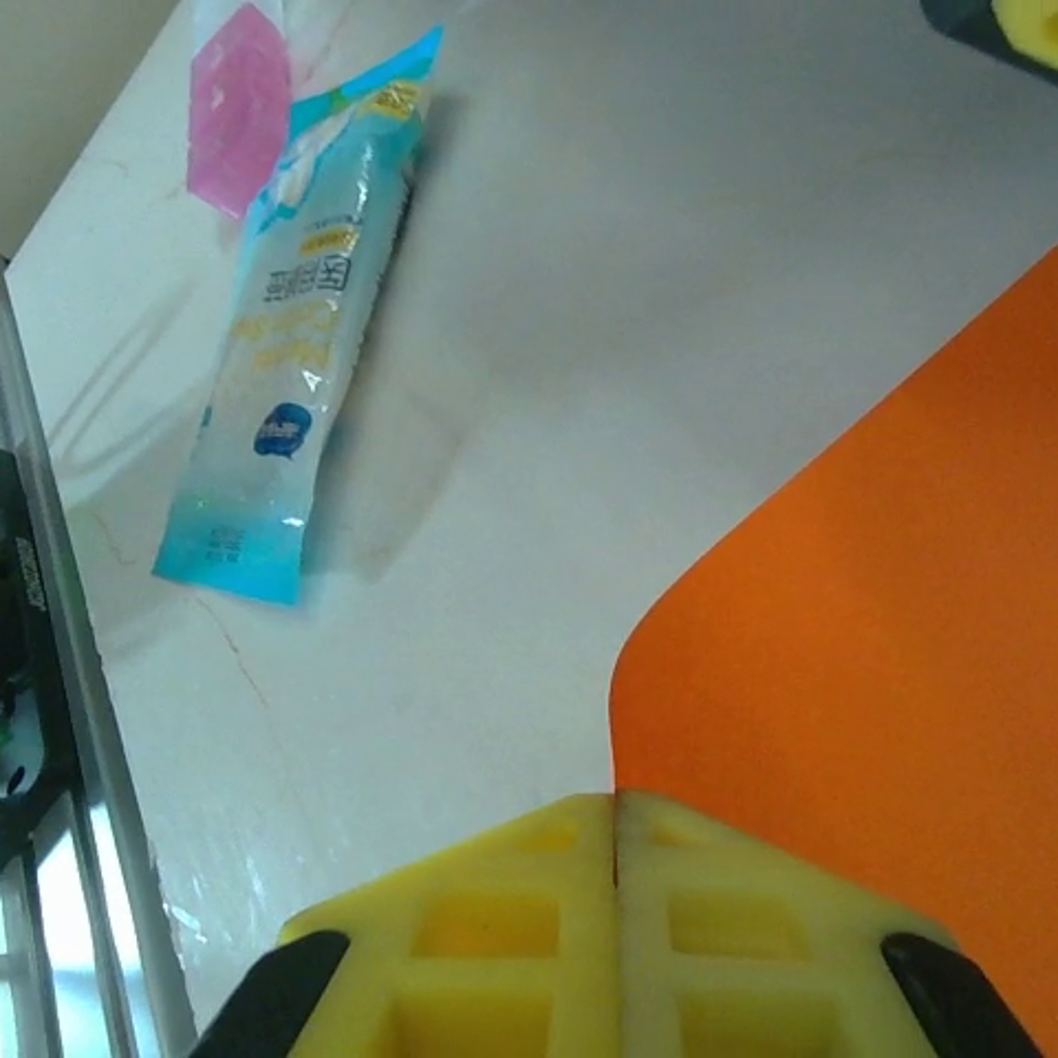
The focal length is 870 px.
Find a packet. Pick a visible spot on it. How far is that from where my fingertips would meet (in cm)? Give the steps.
Where the fingertips would meet: pixel (616, 838), depth ~ 9.4 cm
Packet: pixel (311, 375), depth ~ 24.1 cm
Ahead = object depth - fingertip depth = 24.1 - 9.4 = 14.7 cm
Right of the fingertips ~ -8.3 cm
Down from the fingertips ~ -7.6 cm
Straight-line distance = sqrt(ahead**2 + right**2 + down**2) = sqrt(14.7**2 + (-8.3)**2 + (-7.6)**2) = 18.5 cm
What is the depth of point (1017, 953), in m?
0.116
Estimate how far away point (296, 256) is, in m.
0.259
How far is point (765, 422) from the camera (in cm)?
16.7
